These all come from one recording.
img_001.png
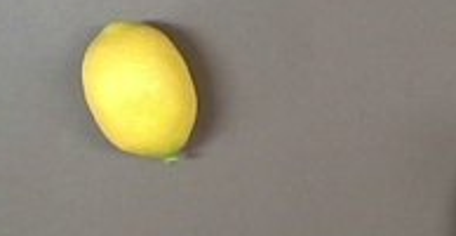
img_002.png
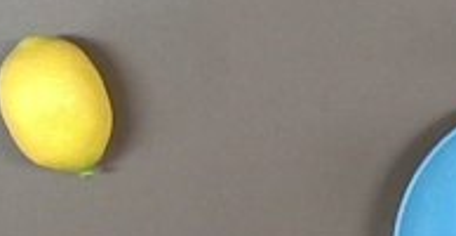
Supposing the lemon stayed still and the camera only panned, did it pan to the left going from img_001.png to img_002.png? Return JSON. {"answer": "no"}
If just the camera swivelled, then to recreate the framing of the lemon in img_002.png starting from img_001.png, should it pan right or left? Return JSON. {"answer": "right"}
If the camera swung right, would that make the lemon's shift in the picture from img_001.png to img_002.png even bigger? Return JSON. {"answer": "yes"}
